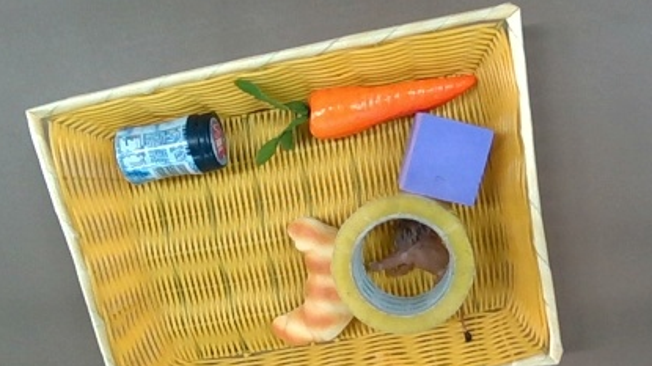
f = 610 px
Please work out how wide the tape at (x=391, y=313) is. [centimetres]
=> 10.9 cm
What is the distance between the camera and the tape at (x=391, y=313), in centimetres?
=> 48.8 cm
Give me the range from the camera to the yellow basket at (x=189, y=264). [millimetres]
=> 557 mm
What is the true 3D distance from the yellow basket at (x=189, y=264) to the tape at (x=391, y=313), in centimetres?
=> 20.5 cm
